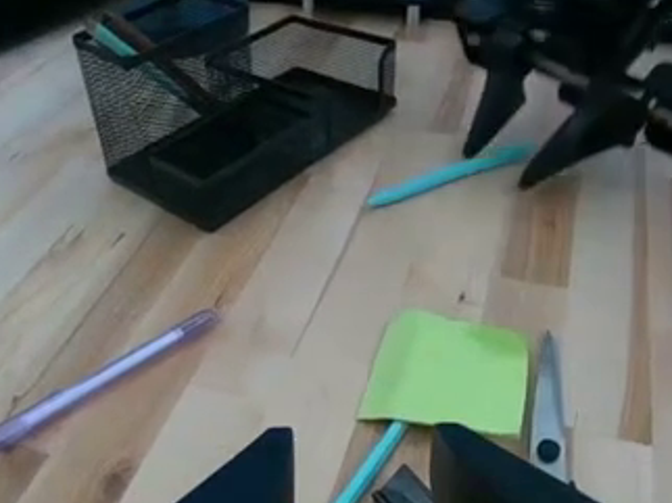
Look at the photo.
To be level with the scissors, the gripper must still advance 7.9 inches.
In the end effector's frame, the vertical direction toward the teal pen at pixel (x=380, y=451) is down.
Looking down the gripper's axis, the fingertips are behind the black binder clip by 5.9 inches.
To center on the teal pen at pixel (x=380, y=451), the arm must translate right.
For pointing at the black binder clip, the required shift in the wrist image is down.
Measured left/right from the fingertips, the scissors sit 4.3 inches right.
